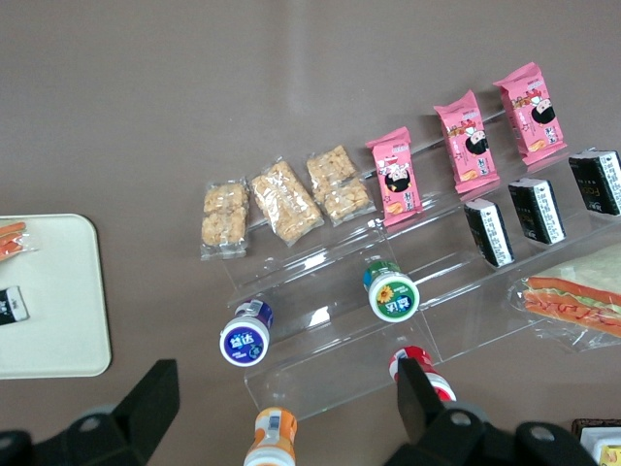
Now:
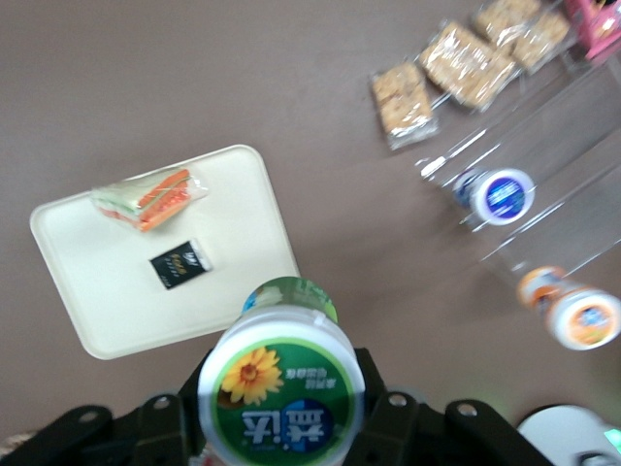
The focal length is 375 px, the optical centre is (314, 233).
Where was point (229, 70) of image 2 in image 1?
[84, 145]
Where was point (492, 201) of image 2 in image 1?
[233, 344]
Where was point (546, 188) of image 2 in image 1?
[347, 321]
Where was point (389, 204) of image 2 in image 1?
[205, 300]
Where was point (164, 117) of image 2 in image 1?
[13, 170]
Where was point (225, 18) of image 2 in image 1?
[90, 100]
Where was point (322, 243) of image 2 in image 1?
[138, 319]
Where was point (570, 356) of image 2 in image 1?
out of view
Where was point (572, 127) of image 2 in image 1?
hidden
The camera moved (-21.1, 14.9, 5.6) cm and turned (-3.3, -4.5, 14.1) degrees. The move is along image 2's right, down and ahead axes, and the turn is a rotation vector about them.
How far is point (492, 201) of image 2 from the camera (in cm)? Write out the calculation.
Same point in image 1: (233, 344)
Lens distortion: small
Without the rotation = (233, 344) rotated by (3.3, 4.5, -14.1) degrees = (290, 332)
Shift in x = 290 - 492 = -202 px
Pixels from centre = 290 - 314 = -24 px
Depth = (focal length · move right - pixels from centre · move ahead) / shift = (375 · (-21.1) - (-24) · 5.6) / (-202) = (-7912.5 - (-134.4)) / (-202) = -7778.1 / (-202) = 38.5 cm
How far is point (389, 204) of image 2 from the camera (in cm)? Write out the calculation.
Same point in image 1: (205, 300)
Lens distortion: small
Without the rotation = (205, 300) rotated by (3.3, 4.5, -14.1) degrees = (253, 297)
Shift in x = 253 - 389 = -136 px
Pixels from centre = 253 - 314 = -61 px
Depth = (focal length · move right - pixels from centre · move ahead) / shift = (375 · (-21.1) - (-61) · 5.6) / (-136) = (-7912.5 - (-341.6)) / (-136) = -7570.9 / (-136) = 55.7 cm
